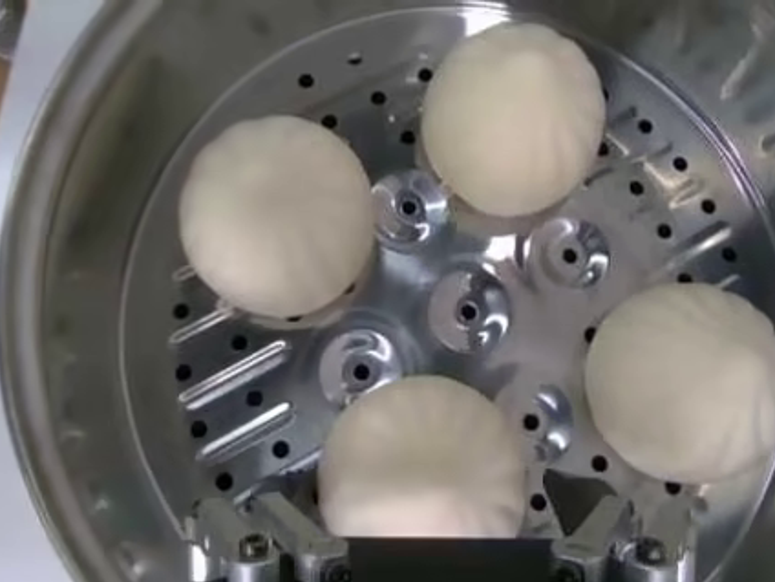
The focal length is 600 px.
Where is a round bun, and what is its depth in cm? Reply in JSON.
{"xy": [276, 194], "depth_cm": 21.5}
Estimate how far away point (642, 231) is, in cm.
26.2
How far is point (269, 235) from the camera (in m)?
0.215
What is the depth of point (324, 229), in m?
0.221
